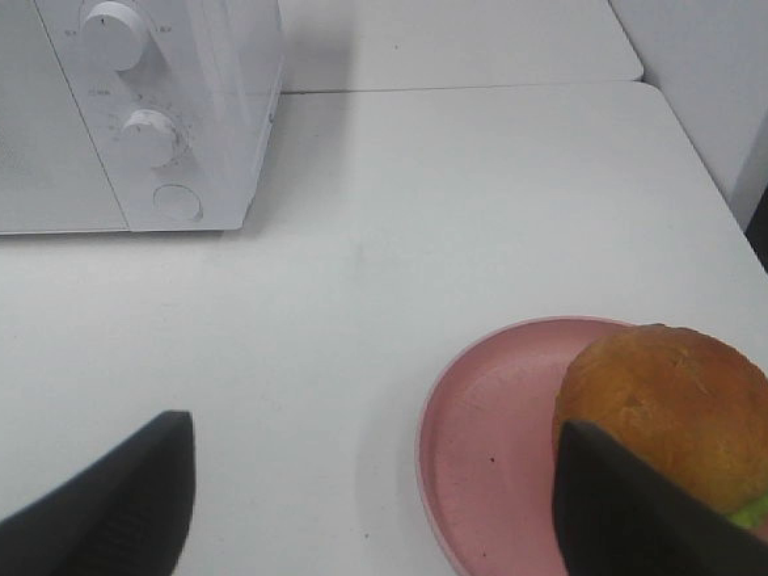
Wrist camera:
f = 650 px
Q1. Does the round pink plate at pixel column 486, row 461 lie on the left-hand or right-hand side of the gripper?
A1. right

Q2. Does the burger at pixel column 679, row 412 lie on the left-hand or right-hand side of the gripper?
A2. right

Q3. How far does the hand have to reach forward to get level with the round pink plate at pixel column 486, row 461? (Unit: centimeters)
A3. 22.6

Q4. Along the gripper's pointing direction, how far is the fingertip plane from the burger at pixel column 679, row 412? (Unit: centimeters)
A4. 15.0

